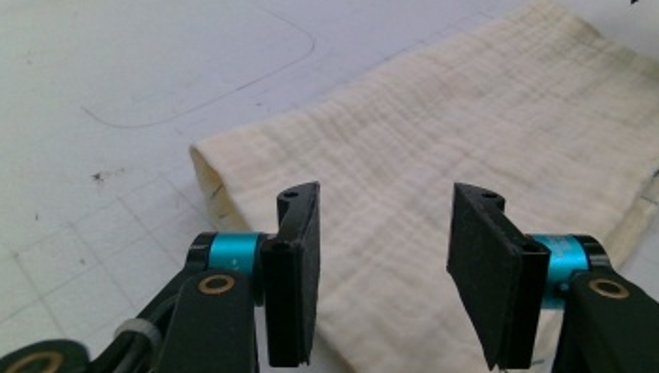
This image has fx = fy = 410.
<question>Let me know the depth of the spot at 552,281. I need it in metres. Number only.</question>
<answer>0.074</answer>
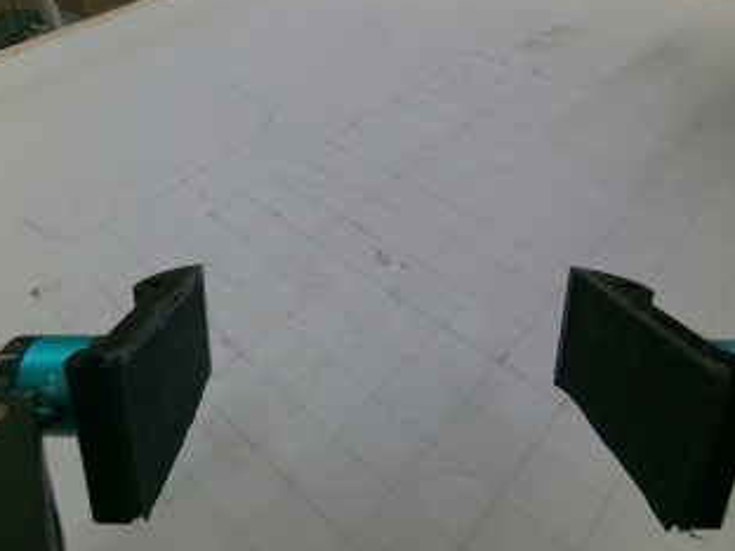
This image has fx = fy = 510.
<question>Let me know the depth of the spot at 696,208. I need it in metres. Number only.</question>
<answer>0.239</answer>
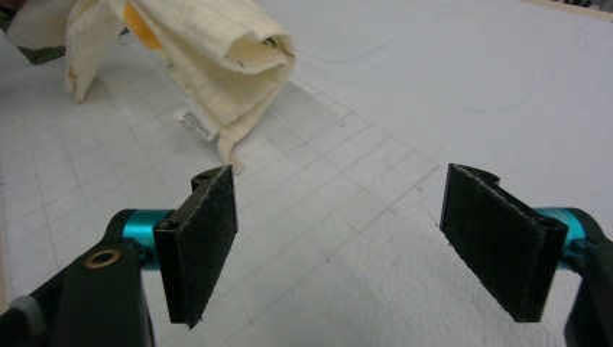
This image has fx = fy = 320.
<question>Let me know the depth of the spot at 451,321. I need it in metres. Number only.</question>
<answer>0.140</answer>
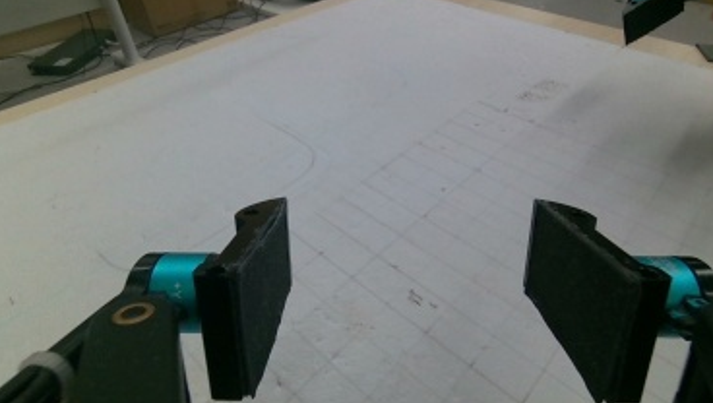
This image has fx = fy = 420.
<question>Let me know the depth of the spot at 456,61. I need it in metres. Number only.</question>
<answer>0.400</answer>
